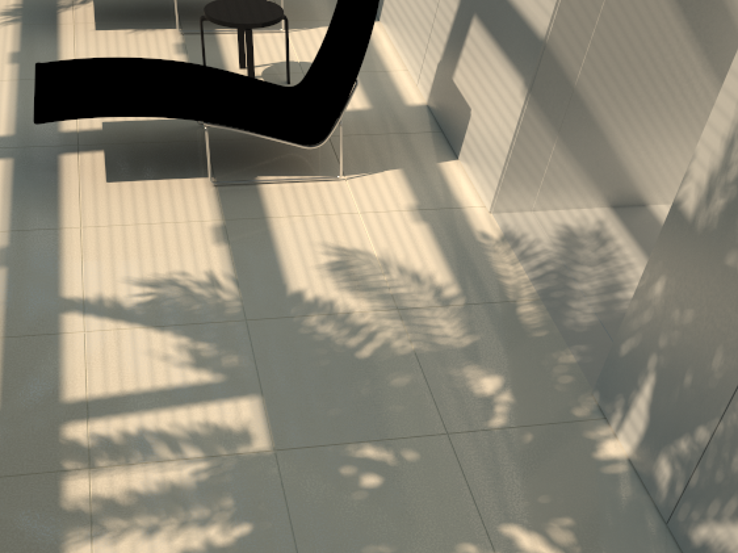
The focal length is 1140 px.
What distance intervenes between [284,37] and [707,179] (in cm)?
551

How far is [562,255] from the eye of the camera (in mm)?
6990

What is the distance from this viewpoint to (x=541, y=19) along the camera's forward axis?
23.1 feet

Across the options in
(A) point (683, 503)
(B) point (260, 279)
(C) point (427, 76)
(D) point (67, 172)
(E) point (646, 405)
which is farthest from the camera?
(C) point (427, 76)

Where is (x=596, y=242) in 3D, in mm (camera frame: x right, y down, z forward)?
(1387, -204, 7149)

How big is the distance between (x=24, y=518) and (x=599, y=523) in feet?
8.08

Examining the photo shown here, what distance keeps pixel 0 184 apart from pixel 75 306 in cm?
154

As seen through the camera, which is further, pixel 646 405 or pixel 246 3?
pixel 246 3

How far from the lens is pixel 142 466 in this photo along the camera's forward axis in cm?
516

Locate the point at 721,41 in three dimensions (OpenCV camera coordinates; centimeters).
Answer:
(209, -135, 716)

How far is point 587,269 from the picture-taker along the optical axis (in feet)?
22.5

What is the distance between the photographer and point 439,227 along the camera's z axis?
7236 mm

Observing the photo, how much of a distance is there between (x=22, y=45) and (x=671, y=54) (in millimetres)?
4997

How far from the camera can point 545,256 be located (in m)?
6.97

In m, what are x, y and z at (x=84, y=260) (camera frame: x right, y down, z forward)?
(-1.58, -0.06, 6.75)

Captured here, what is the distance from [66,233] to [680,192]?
359 centimetres

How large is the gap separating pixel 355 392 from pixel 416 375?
1.15ft

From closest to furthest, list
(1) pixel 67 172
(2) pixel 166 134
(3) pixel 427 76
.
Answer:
(1) pixel 67 172 < (2) pixel 166 134 < (3) pixel 427 76

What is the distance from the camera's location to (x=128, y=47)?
959cm

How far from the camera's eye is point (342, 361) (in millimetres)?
5936

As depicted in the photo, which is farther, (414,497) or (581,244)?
(581,244)

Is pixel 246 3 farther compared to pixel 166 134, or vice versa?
pixel 246 3

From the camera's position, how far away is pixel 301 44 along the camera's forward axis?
32.3ft
